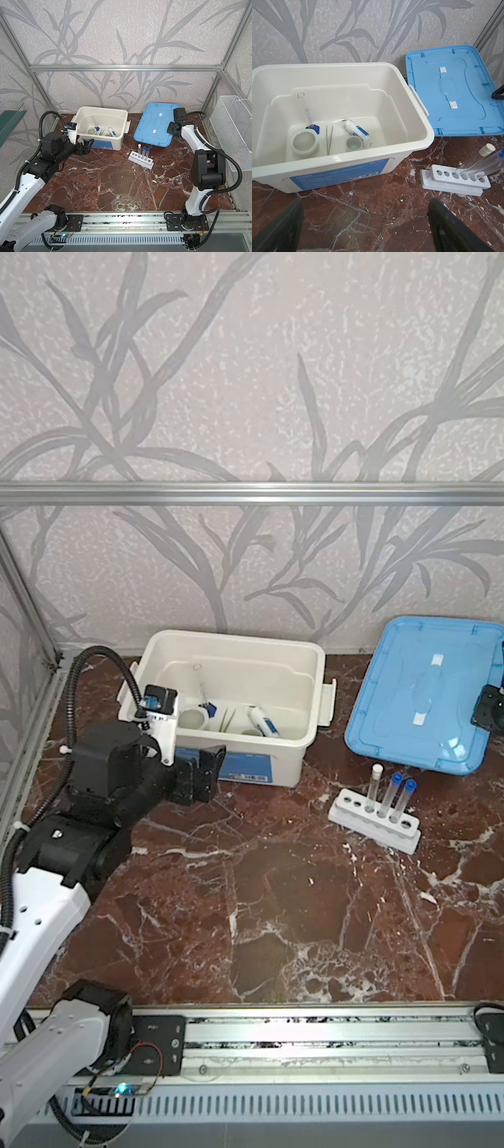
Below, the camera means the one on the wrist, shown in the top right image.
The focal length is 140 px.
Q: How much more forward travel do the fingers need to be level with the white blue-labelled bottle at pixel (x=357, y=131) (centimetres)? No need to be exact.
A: 30cm
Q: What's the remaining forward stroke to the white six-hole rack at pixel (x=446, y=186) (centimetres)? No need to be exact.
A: 20cm
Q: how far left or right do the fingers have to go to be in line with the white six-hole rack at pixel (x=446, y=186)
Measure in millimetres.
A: 210mm to the right
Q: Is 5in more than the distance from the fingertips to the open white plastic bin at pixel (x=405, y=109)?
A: no
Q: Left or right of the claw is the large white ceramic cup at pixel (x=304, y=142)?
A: left
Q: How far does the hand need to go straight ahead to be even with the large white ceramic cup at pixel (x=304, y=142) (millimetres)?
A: 259mm
